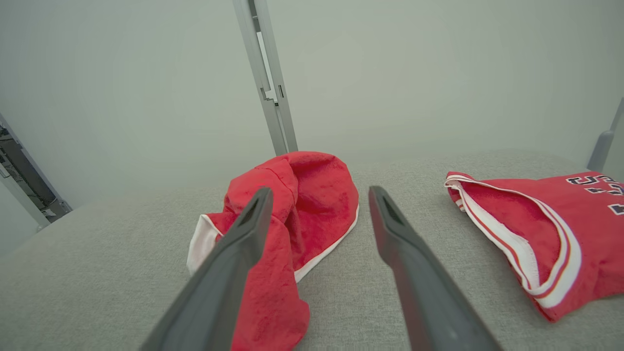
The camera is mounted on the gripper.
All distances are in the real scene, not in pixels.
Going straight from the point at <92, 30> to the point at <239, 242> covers 95.6 centimeters.
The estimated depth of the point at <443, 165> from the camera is 42.5 centimeters.
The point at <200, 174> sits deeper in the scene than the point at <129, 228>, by 46.4 centimeters.
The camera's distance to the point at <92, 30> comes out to 66.6 centimeters.
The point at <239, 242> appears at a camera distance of 7.9 centimeters.
